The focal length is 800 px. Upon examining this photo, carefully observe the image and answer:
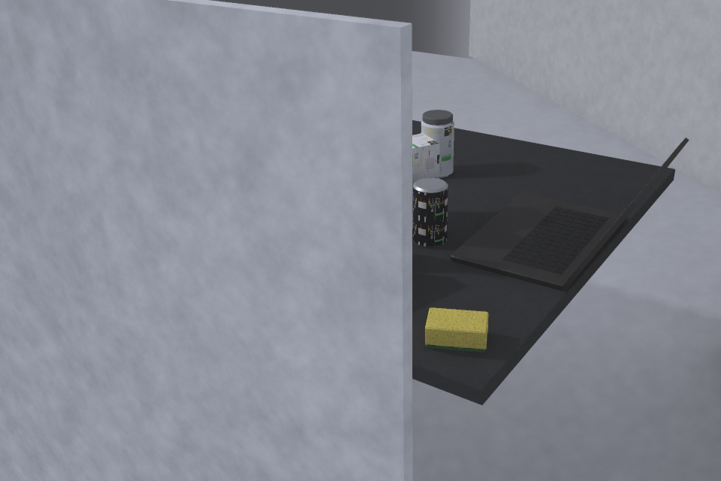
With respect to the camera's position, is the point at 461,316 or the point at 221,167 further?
the point at 461,316

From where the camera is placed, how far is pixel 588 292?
314.3 centimetres

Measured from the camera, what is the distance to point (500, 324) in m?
1.30

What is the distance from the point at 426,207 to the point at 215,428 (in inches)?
22.81

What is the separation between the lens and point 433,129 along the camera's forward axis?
1.79m

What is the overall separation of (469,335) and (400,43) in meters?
0.60

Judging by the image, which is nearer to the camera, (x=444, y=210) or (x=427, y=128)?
(x=444, y=210)

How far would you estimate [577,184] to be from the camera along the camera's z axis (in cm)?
179.3

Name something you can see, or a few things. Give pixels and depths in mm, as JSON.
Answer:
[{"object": "can", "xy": [430, 212], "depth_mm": 1505}]

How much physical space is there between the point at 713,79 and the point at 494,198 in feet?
8.64

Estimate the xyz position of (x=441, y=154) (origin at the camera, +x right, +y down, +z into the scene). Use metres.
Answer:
(0.184, -0.195, 1.816)

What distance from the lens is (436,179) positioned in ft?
5.03

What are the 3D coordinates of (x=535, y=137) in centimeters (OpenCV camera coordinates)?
(102.5, -60.2, 470.6)

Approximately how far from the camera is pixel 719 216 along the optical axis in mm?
3711

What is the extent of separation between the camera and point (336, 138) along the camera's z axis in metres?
0.82

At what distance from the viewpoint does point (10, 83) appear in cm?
112.0

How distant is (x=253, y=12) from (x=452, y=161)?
42.53 inches
